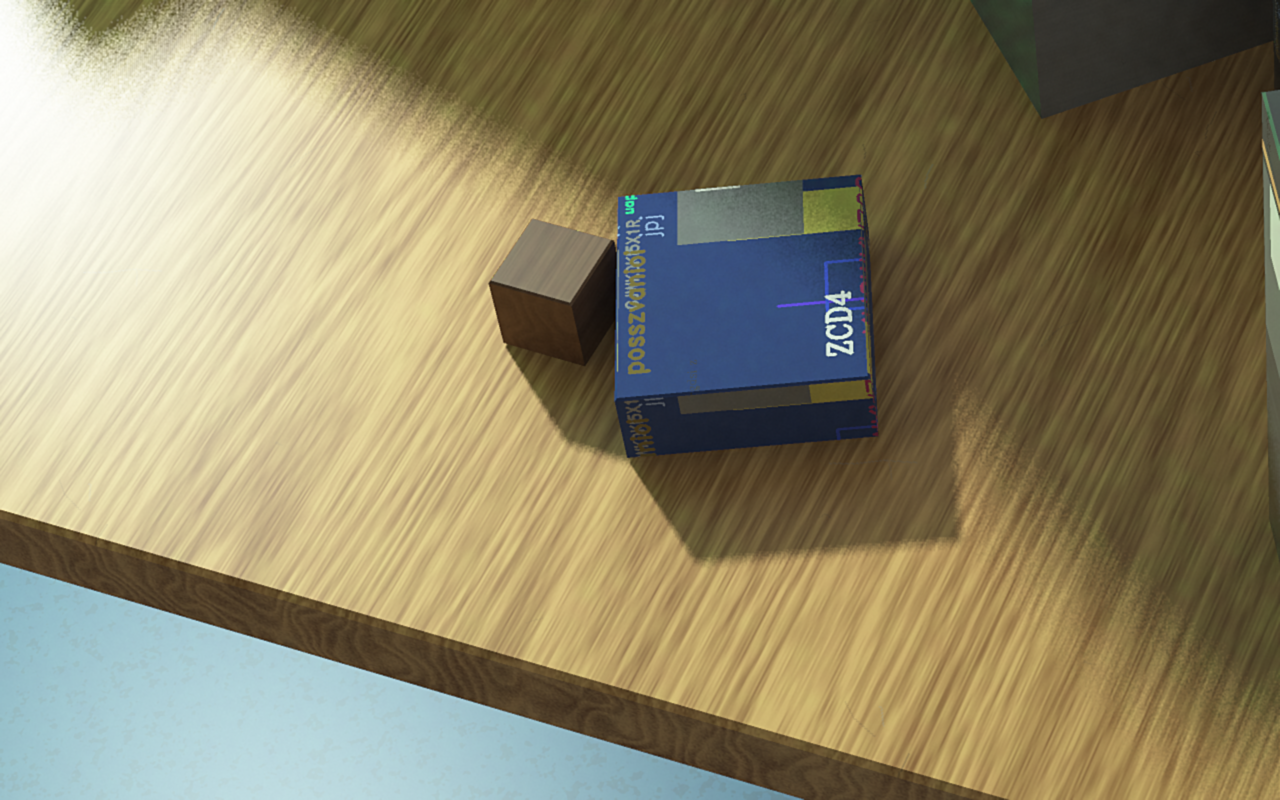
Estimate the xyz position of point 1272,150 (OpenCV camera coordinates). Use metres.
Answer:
(0.163, -0.064, 0.932)

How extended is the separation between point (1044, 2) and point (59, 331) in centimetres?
33.7

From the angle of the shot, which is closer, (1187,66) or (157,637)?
(1187,66)

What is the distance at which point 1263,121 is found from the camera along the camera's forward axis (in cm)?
94.2

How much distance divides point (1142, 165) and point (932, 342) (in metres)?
0.099

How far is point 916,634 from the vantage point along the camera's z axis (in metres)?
1.059

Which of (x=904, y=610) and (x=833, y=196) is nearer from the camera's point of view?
(x=904, y=610)

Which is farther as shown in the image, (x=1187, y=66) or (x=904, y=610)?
(x=1187, y=66)

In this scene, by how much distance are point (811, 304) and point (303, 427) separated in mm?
167

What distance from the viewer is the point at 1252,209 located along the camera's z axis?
1151 millimetres

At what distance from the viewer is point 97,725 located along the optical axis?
210.1 centimetres

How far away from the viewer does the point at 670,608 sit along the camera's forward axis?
1.078 meters

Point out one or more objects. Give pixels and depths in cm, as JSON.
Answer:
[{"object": "block", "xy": [556, 291], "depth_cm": 112.9}]

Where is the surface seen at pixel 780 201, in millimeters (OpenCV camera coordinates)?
(44, -63, 1143)

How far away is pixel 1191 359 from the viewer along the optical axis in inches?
43.83

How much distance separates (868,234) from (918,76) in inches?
3.02

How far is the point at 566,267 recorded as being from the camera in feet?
3.724

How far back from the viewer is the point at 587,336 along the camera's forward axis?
1.141m
